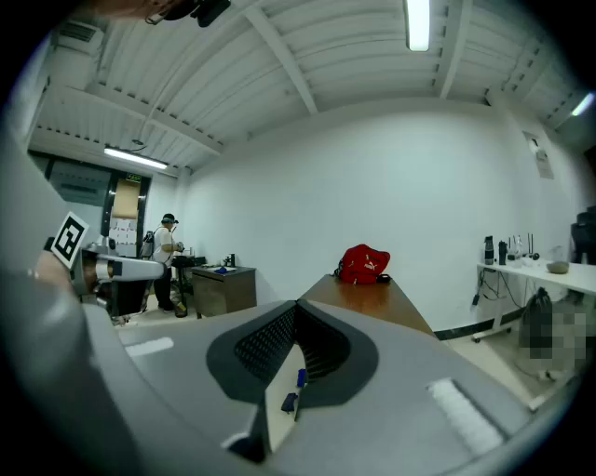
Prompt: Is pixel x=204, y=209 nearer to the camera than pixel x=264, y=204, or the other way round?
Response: Pixel x=264, y=204

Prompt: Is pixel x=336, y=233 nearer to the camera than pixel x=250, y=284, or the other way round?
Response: Pixel x=336, y=233

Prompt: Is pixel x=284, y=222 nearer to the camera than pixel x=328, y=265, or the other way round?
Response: Pixel x=328, y=265

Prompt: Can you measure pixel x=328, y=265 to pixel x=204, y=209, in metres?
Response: Approx. 2.34 m

